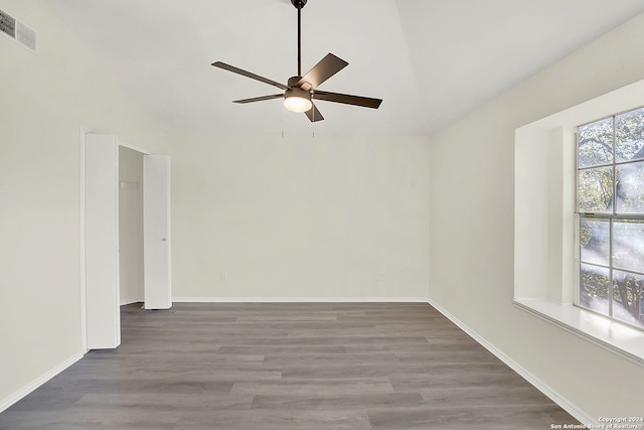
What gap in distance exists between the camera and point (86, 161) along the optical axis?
9.08 ft

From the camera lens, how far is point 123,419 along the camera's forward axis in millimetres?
1896

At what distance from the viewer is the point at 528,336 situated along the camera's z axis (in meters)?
2.34

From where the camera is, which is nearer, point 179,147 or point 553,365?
point 553,365

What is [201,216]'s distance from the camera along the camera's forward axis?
4.23m

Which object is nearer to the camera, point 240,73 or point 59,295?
point 240,73

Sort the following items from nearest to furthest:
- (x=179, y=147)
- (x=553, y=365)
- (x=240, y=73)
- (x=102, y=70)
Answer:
(x=240, y=73)
(x=553, y=365)
(x=102, y=70)
(x=179, y=147)

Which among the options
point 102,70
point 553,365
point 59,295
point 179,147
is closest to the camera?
point 553,365

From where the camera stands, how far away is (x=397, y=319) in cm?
361

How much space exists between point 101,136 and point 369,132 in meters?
3.31

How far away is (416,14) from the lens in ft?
7.09

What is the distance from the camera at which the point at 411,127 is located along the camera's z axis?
4012 millimetres

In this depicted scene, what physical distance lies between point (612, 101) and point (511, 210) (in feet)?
3.42

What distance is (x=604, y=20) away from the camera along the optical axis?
164 cm

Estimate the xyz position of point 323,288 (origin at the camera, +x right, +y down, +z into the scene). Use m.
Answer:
(0.02, 1.15, 4.33)

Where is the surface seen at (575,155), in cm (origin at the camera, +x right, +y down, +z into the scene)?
(210, -49, 230)

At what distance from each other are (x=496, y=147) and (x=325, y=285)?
2905 mm

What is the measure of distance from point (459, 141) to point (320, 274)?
8.77 feet

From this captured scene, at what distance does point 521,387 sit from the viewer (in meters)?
2.23

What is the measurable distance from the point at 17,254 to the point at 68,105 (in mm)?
1405

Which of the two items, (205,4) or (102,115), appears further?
(102,115)

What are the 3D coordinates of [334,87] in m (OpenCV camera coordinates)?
(0.14, -1.40, 3.04)

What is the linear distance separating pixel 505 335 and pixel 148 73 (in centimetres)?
458
